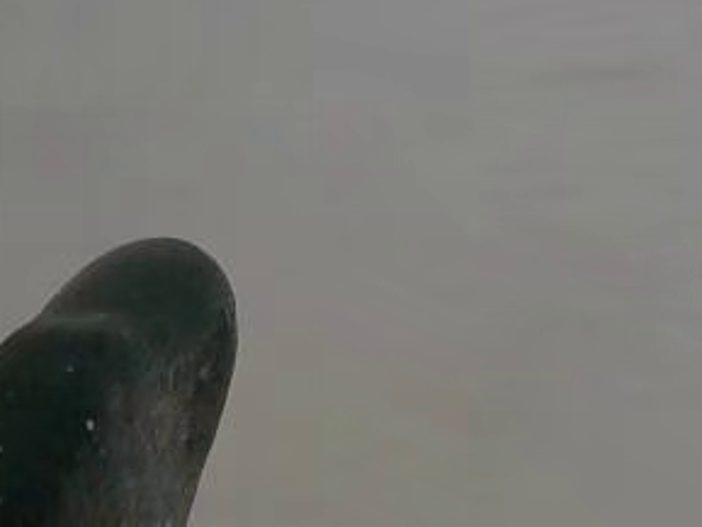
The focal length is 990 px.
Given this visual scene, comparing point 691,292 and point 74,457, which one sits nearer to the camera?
point 74,457

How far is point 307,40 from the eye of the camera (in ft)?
1.02

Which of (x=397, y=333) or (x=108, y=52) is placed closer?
(x=108, y=52)

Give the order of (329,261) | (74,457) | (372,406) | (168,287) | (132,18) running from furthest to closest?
(372,406)
(329,261)
(132,18)
(168,287)
(74,457)

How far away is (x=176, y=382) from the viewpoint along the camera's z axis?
0.09 m

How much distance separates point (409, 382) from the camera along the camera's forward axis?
0.42 meters

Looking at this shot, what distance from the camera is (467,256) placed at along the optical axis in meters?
0.36

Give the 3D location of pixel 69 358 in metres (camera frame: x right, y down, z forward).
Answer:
(-0.020, 0.007, 0.076)

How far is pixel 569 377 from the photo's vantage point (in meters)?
0.39

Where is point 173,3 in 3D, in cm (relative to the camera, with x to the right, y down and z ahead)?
(-5.5, -8.2, 31.8)

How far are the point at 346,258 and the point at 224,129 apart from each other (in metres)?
0.07

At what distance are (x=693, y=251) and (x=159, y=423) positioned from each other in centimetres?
27.4

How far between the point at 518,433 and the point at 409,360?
59 millimetres

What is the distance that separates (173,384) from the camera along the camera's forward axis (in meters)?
0.09

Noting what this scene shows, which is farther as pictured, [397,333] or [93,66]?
[397,333]

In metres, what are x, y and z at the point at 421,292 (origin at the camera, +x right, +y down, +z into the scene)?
(0.027, 0.011, 0.378)

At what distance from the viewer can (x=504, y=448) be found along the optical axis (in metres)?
0.43

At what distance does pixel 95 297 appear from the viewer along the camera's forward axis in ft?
0.28

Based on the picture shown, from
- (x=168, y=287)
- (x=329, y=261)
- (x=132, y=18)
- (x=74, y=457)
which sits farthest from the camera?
(x=329, y=261)

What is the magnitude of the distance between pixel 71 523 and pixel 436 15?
246 mm

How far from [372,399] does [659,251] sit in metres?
0.15

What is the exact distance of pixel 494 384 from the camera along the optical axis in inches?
15.90

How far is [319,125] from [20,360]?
26.5 centimetres
